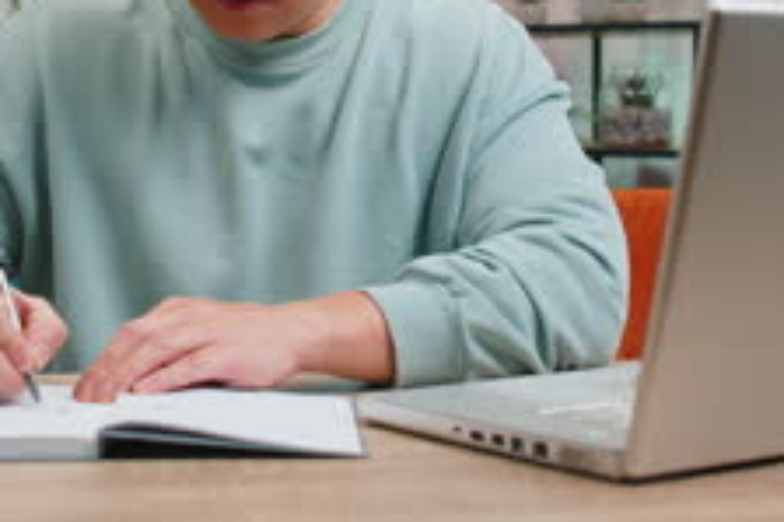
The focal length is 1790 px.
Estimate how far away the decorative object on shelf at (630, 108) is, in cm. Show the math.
Endpoints: (634, 69), (634, 148)
Real size ≈ 16.0 cm
Apparent size = 148 - 69 = 79 px
Distance = focal length * real size / apparent size = 1790 * 16.0 / 79 = 362.5 cm
